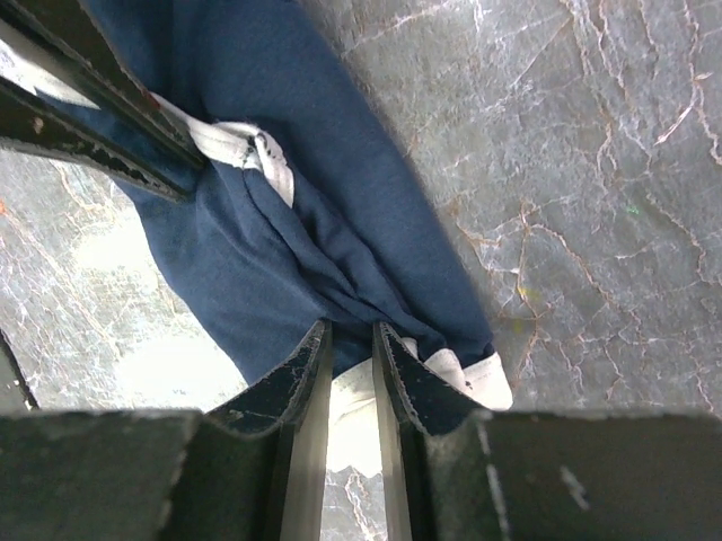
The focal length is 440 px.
Need depth of pixel <341, 68> from the camera. I need it in centimeters.
I'd say 12.4 centimetres.
what depth is pixel <278, 151> at
I need it in centimeters.
12.7 centimetres or so.
Which one is deeper in the image, pixel <407, 285> or pixel <607, 96>?
pixel <407, 285>
Distance between pixel <674, 102> and pixel <341, 68> please
I need it in centimeters.
Somewhere around 8.5 centimetres.
How much distance separates the camera from pixel <590, 124>? I need it in centimeters.
It's 11.3 centimetres away.
Quick sanity check: pixel <674, 102> more than 4.4 centimetres out from the camera?
Yes.
what depth is pixel <539, 176> at
I need it in centimeters.
Estimated at 12.1 centimetres.
